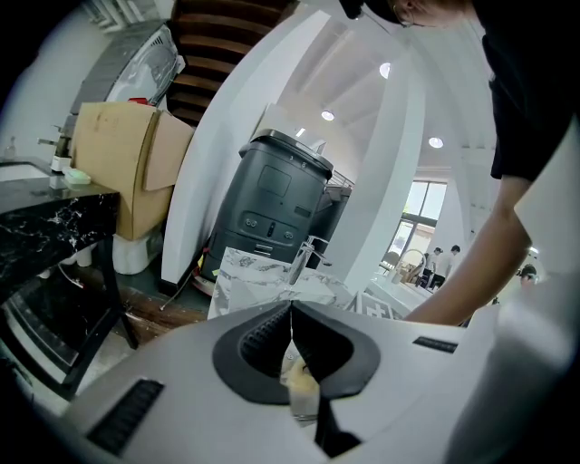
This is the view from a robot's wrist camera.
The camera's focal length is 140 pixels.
[INFO] dark grey appliance position in the image: (277, 204)
